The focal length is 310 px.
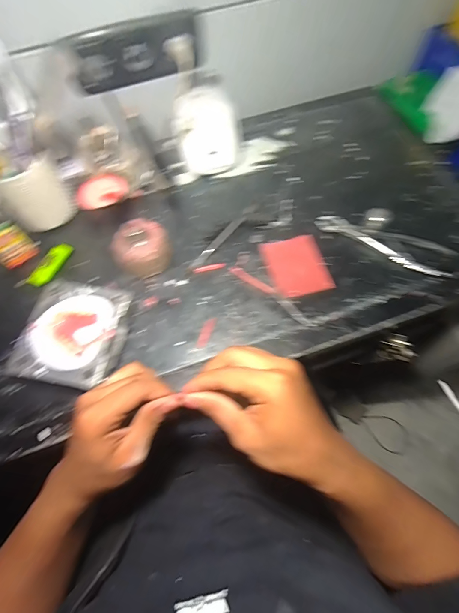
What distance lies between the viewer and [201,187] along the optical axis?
0.54m

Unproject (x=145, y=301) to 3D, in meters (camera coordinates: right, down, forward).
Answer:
(-0.122, -0.007, 0.443)

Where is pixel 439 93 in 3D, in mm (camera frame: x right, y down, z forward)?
(410, -415, 596)

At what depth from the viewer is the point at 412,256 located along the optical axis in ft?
1.50

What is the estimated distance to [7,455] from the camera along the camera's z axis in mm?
362

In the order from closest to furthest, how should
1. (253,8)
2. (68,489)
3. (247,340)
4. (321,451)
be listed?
1. (321,451)
2. (68,489)
3. (247,340)
4. (253,8)

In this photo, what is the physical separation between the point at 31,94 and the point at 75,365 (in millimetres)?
354

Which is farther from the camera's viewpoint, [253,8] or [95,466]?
[253,8]

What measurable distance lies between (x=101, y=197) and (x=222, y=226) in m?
0.18

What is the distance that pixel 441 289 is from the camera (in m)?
0.44

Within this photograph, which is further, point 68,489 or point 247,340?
point 247,340

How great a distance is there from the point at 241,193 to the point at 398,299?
31.6cm

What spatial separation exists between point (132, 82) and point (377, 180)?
1.497 ft

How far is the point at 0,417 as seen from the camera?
1.248 feet

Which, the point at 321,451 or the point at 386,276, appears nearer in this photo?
the point at 321,451

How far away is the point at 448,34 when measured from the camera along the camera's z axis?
611mm

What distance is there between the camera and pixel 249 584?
25.0cm

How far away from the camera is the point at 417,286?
17.53 inches

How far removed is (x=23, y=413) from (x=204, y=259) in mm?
314

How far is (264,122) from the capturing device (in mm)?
610

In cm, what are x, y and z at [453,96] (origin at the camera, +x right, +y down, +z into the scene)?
(42.6, -40.0, 58.1)

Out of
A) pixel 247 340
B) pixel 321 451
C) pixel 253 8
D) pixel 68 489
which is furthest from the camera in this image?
pixel 253 8

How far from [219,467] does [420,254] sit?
16.43 inches
